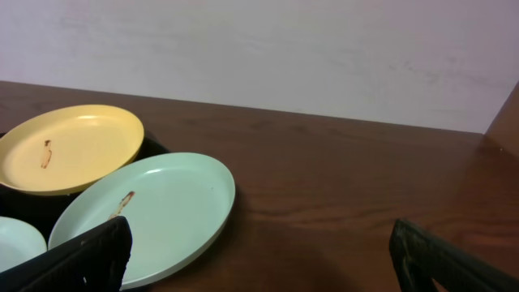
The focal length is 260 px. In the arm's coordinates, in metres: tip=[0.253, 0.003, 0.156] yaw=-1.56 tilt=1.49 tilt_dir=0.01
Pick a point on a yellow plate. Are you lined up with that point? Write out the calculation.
Yellow plate: pixel (70, 146)
Going straight down, the gripper lands: below the image
Gap right in the image ≈ -0.270 m
Gap up in the image ≈ 0.264 m
Image right, in the arm's axes = (cos(yaw), sin(yaw)) = (cos(-1.56), sin(-1.56)) = (0.011, -1.000)
Image up, in the arm's axes = (-sin(yaw), cos(yaw)) = (1.000, 0.011)
Move = gap right * image right + gap up * image up = -0.270 * (0.011, -1.000) + 0.264 * (1.000, 0.011) = (0.261, 0.273) m
Target = tip + move = (0.253, 0.003) + (0.261, 0.273) = (0.514, 0.276) m
Length of the move = sqrt(0.261^2 + 0.273^2) = 0.378 m
Lined up (within 0.02 m)? 0.378 >= 0.02, so no
